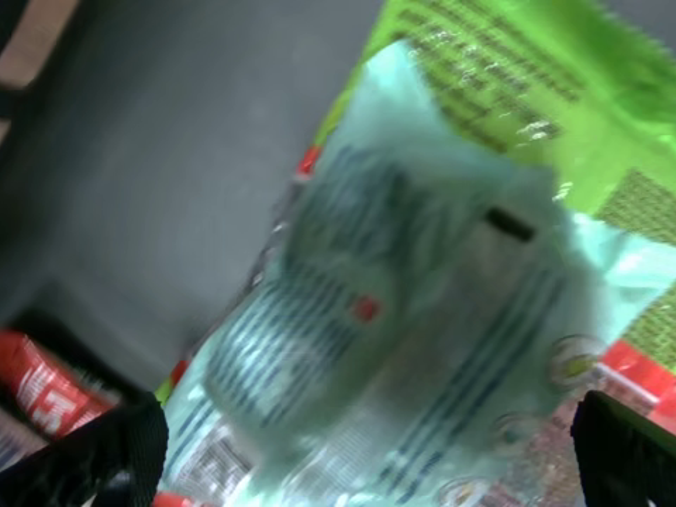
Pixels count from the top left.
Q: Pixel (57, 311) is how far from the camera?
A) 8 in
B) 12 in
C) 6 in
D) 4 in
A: C
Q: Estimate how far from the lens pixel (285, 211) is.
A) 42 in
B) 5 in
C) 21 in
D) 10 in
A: B
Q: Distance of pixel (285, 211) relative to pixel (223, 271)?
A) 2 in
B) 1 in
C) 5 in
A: B
